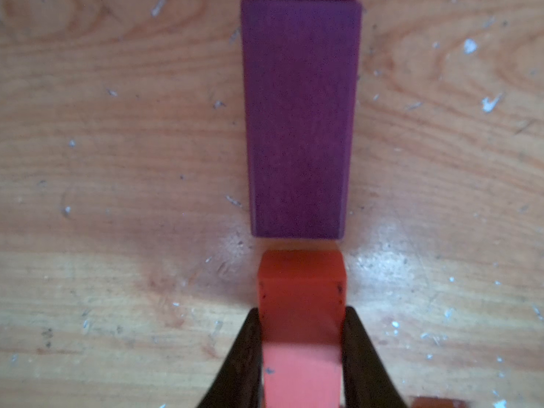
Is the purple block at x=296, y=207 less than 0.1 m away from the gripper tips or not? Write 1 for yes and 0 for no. 1
